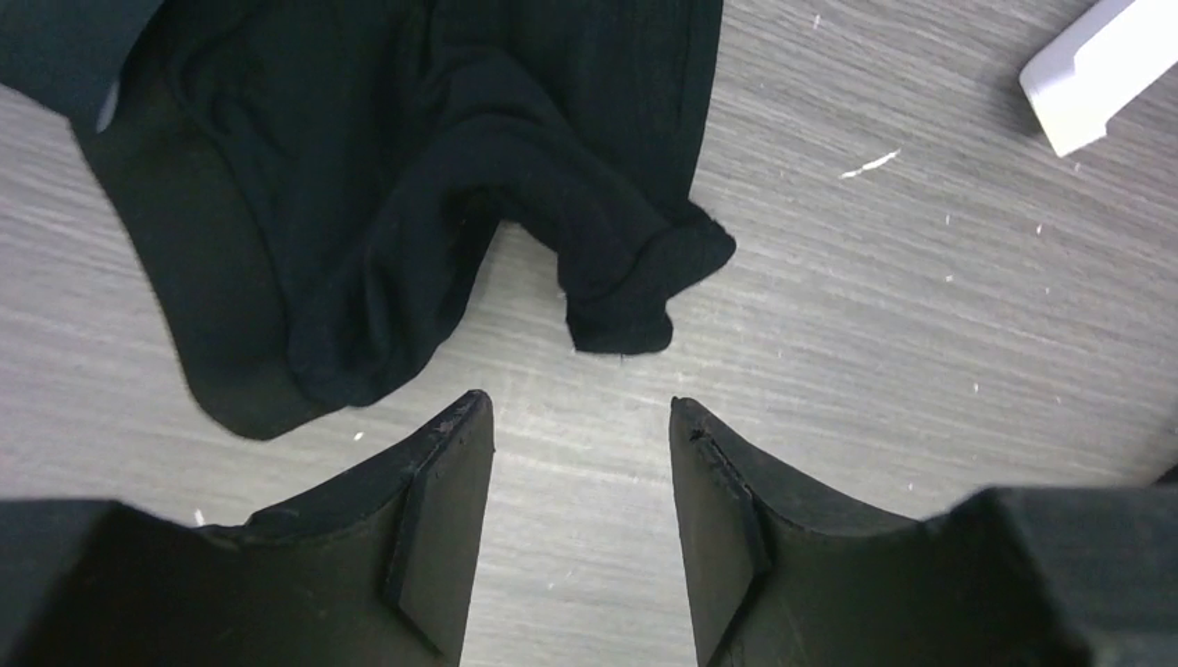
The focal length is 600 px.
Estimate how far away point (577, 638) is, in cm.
26.9
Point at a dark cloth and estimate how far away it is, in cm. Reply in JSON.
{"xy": [406, 121], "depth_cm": 19.2}
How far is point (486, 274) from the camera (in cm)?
21.8
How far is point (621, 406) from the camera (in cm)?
24.0
